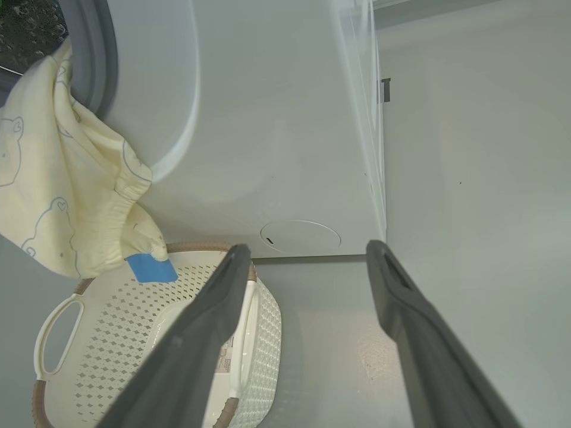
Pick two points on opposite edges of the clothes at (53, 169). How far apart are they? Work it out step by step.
Physical size ≈ 17.7 cm
Edges: (8, 95), (114, 268)
Apparent size = √((114 - 8)² + (268 - 95)²) = 203 px
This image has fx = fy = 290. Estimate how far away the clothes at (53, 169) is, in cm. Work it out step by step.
Depth = focal length · physical size / apparent size = 290 · 17.7 / 203 = 25.3 cm
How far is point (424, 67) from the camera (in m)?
0.62
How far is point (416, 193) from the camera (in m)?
0.47
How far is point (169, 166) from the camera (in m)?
0.29
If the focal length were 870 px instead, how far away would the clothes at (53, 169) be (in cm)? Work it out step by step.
Depth = focal length · physical size / apparent size = 870 · 17.7 / 203 = 75.9 cm
